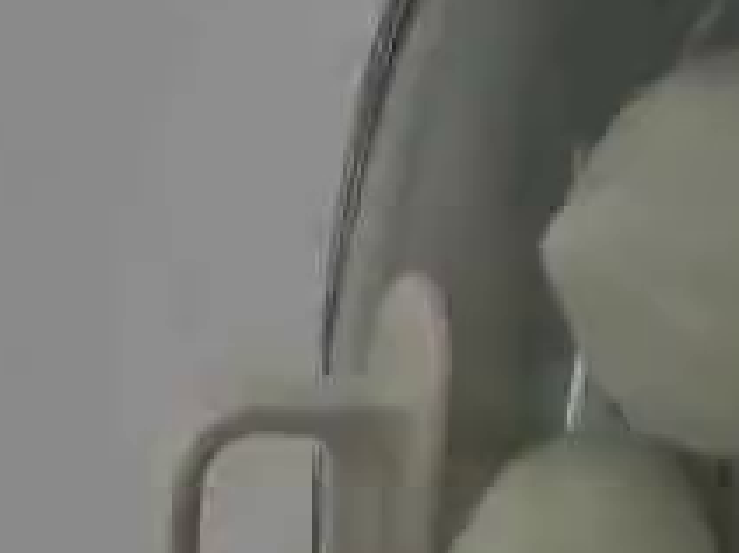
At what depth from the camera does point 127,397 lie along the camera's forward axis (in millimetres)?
520

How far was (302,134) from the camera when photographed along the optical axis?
527 millimetres

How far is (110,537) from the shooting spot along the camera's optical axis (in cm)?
52.5

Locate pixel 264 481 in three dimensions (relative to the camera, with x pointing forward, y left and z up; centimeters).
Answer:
(54.2, 5.0, -9.6)

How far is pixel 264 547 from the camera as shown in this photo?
54.8 cm

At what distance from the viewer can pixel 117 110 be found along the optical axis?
0.50 m

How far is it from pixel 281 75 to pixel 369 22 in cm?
4.6

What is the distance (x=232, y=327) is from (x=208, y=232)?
0.147ft

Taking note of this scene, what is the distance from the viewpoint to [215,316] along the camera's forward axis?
0.53 meters

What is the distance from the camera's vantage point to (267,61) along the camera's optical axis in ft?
1.70

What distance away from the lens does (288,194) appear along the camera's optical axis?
20.82 inches

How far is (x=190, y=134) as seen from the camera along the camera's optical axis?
1.684 ft

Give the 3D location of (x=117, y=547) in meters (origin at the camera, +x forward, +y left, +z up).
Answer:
(0.528, 0.118, -0.128)

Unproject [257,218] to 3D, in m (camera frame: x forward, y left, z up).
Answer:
(0.526, 0.052, 0.026)
